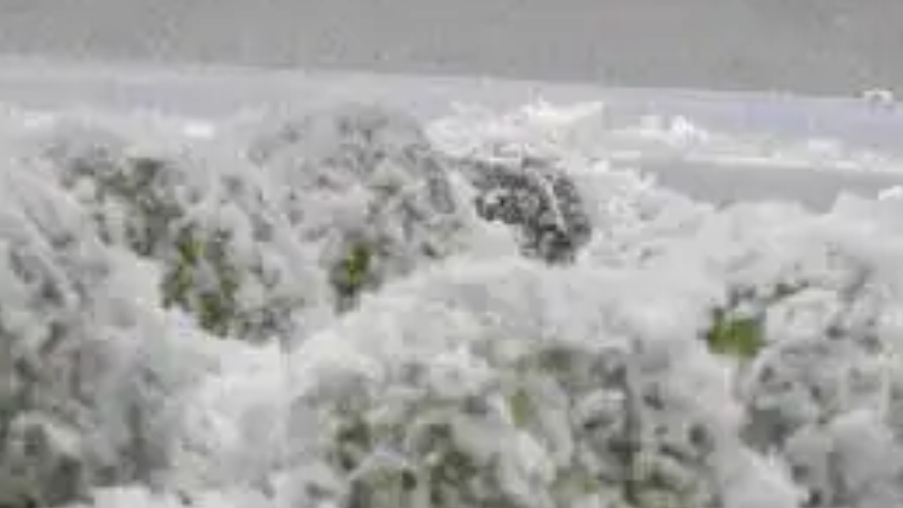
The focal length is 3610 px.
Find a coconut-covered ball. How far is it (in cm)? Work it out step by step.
Pixel: (491, 436)
Endpoints: (197, 450), (736, 422)
Size in the image = sqrt((736 - 197)**2 + (450 - 422)**2) = 540 px
Real size ~ 3.6 cm
Distance from the camera = focal length * real size / size in the image = 3610 * 3.6 / 540 = 24.1 cm
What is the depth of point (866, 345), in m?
0.266
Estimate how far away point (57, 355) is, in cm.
23.8
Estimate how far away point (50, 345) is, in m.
0.238
